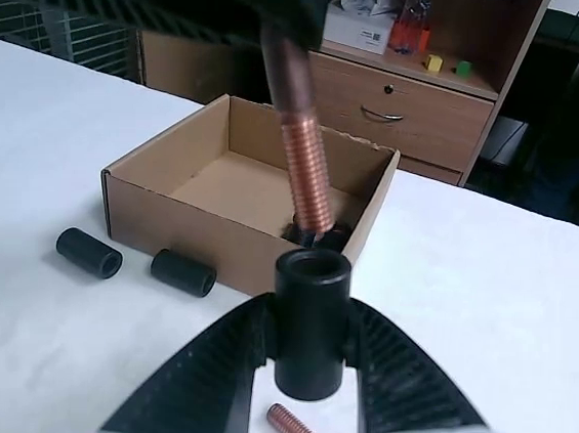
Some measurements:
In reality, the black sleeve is 20 millimetres wide.
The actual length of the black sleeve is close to 45 millimetres.
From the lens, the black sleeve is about 123 millimetres away.
